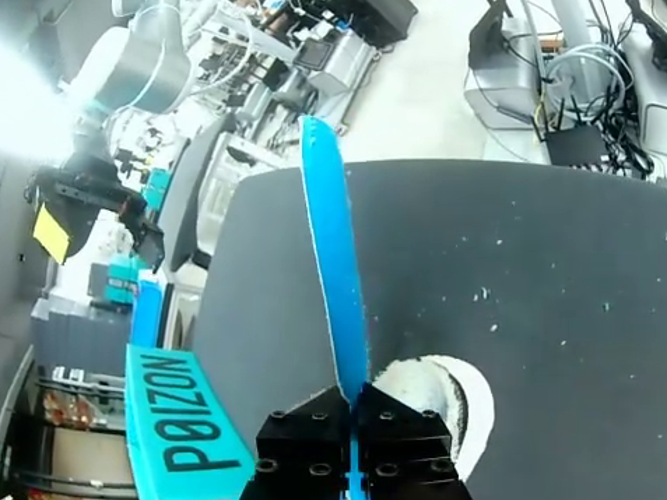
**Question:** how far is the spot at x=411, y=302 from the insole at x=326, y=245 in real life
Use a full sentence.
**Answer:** The insole at x=326, y=245 and the spot at x=411, y=302 sit about 147 millimeters from each other.

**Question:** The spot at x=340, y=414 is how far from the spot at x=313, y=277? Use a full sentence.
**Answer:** The Euclidean distance from the spot at x=313, y=277 to the spot at x=340, y=414 measures 239 millimeters.

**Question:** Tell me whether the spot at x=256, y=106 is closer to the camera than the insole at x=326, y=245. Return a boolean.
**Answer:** False

